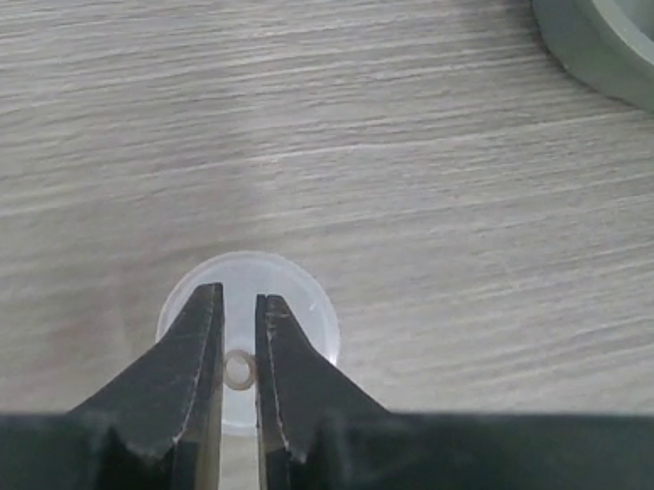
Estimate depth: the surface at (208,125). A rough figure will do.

Approximately 28 centimetres.

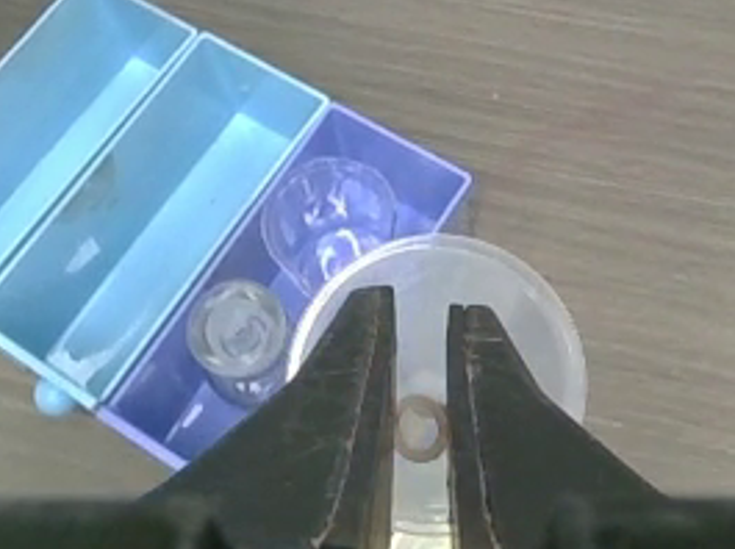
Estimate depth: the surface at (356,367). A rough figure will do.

Approximately 12 centimetres.

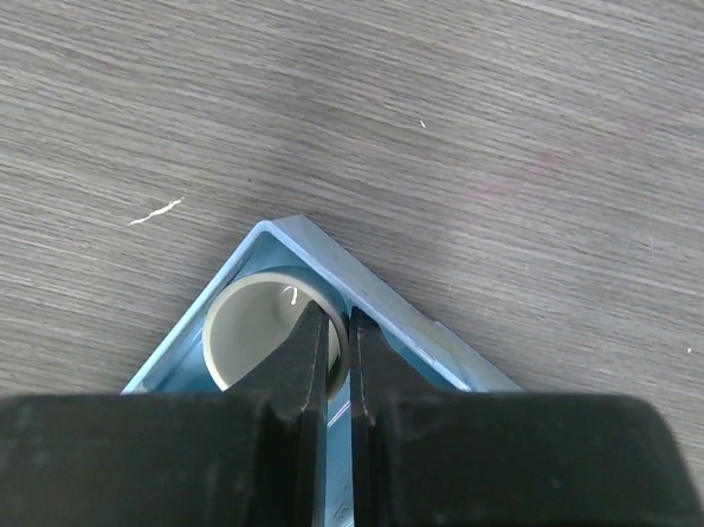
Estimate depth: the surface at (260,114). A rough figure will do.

Approximately 18 centimetres.

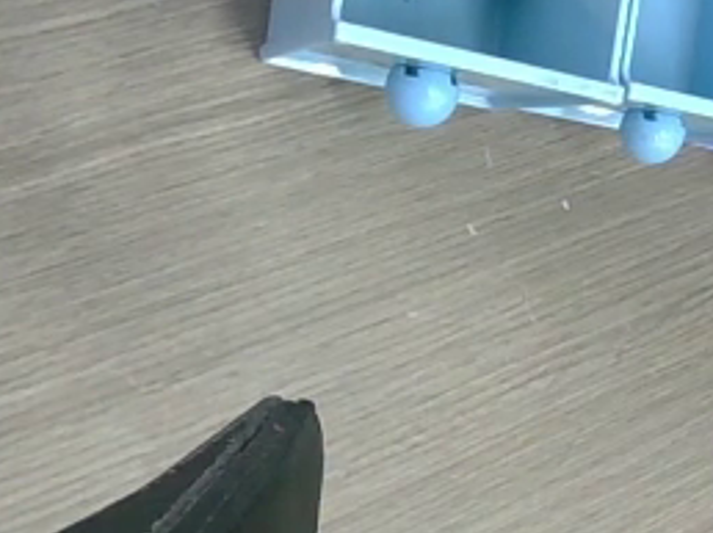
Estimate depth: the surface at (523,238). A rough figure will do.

Approximately 34 centimetres.

